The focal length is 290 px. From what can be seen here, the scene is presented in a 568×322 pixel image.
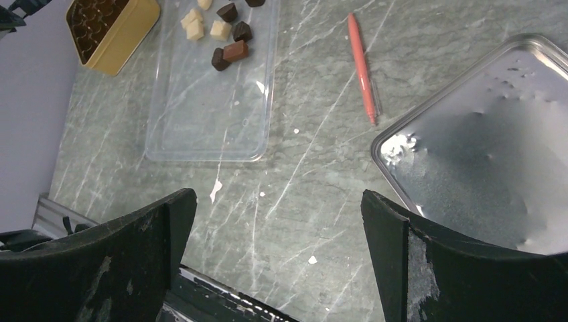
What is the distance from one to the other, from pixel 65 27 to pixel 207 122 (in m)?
0.519

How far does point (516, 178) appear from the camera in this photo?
260mm

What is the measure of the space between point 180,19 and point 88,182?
1.251 feet

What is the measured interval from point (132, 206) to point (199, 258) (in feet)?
0.610

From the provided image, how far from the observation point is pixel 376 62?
33.7 centimetres

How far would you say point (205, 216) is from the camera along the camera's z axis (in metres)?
0.432

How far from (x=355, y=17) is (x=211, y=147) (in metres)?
0.267

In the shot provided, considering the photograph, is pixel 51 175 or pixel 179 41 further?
pixel 51 175

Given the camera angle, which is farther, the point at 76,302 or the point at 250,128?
the point at 250,128

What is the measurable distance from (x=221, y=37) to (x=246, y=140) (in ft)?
0.561

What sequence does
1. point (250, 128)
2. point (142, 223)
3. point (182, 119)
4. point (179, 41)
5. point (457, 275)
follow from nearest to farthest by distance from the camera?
point (457, 275)
point (142, 223)
point (250, 128)
point (182, 119)
point (179, 41)

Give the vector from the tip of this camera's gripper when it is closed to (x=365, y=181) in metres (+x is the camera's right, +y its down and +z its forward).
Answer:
(0.091, 0.006, 0.176)

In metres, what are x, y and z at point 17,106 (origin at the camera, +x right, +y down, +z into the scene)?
(-0.590, -0.114, 0.624)

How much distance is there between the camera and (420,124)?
305mm

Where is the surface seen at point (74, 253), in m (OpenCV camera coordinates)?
(-0.050, 0.022, 0.066)

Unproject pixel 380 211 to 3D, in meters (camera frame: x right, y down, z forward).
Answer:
(0.037, 0.021, 0.119)

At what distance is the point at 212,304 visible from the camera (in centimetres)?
40.5

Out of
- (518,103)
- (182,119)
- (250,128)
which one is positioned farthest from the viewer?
(182,119)

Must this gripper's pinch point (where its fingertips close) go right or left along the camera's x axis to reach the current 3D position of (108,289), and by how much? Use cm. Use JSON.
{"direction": "left", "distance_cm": 4.4}

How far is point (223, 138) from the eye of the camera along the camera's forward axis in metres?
0.435

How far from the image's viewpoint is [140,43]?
0.572 meters

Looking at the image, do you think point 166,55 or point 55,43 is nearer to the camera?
point 166,55

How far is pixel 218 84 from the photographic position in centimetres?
45.4

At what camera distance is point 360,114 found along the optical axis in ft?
1.111

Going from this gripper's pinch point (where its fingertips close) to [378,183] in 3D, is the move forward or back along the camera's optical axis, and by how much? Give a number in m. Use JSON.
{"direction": "forward", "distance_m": 0.169}

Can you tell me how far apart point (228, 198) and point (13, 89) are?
57.9 centimetres

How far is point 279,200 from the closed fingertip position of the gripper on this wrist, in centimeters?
22.8
